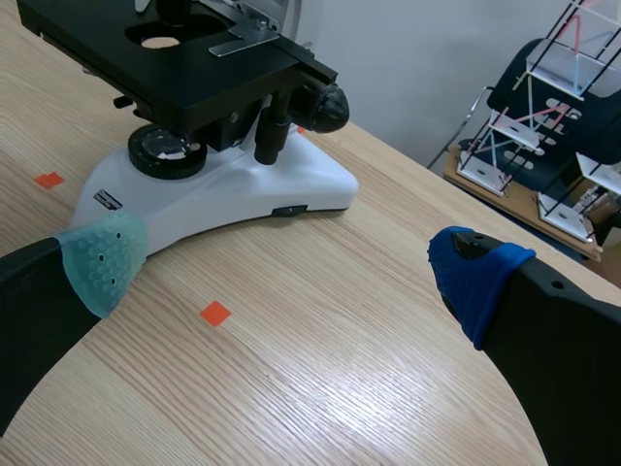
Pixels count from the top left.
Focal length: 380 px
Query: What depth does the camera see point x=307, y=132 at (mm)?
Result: 564 millimeters from the camera.
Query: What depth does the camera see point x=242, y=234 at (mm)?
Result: 400 millimeters from the camera.
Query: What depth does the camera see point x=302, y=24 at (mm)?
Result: 324 millimeters from the camera.
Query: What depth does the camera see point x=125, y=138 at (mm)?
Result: 437 millimeters from the camera.
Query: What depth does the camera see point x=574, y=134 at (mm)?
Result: 1167 millimeters from the camera.
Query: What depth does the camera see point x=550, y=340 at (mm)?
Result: 76 millimeters from the camera.
